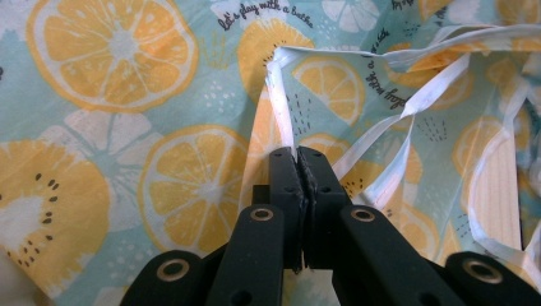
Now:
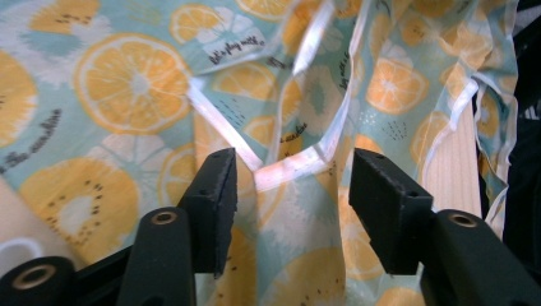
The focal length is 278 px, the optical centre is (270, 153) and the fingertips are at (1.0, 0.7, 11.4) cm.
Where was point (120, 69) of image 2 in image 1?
[97, 20]
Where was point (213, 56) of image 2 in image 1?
[223, 20]
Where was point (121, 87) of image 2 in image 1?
[97, 46]
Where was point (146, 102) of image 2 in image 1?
[130, 70]
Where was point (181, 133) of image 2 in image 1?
[176, 113]
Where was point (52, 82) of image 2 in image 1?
out of view
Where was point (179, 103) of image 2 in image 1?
[175, 76]
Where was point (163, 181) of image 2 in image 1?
[147, 180]
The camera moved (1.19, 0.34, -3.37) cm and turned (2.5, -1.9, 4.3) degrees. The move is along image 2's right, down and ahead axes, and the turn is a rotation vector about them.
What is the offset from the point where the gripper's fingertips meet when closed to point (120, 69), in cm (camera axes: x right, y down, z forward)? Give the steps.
In image 1: (97, 20)
Lens distortion: small
With the camera's turn undone = (97, 20) rotated by (-2.5, 1.9, -4.3) degrees = (104, 49)
Parallax in y = 49 - 69 = -20 px
Pixels from centre = 49 - 153 = -104 px
Depth = (focal length * move down - pixels from centre * move ahead) / parallax = (278 * 0.34 - (-104) * (-3.37)) / (-20) = (94.52 - 350.48) / (-20) = -255.96 / (-20) = 12.8 cm
Right of the camera = (x - centre x) * depth / focal length = (120 - 270) * 12.8 / 278 = -6.9 cm
Down from the camera = (y - centre y) * depth / focal length = (69 - 153) * 12.8 / 278 = -3.9 cm
Offset = (right, down, depth) - fingertips = (-6.9, -3.9, 12.8) - (1.0, 0.7, 11.4) = (-7.9, -4.6, 1.4) cm
Is that point where the fingertips would close? no
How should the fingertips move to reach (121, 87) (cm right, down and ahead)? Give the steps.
In image 1: (97, 46)
Lens distortion: small
With the camera's turn undone = (97, 46) rotated by (-2.5, 1.9, -4.3) degrees = (105, 74)
Parallax in x = 105 - 121 = -16 px
Pixels from centre = 105 - 270 = -165 px
Depth = (focal length * move right - pixels from centre * move ahead) / parallax = (278 * 1.19 - (-165) * (-3.37)) / (-16) = (330.82 - 556.05) / (-16) = -225.23 / (-16) = 14.1 cm
Right of the camera = (x - centre x) * depth / focal length = (121 - 270) * 14.1 / 278 = -7.6 cm
Down from the camera = (y - centre y) * depth / focal length = (87 - 153) * 14.1 / 278 = -3.3 cm
Offset = (right, down, depth) - fingertips = (-7.6, -3.3, 14.1) - (1.0, 0.7, 11.4) = (-8.6, -4.0, 2.7) cm
Is that point where the fingertips would close? no
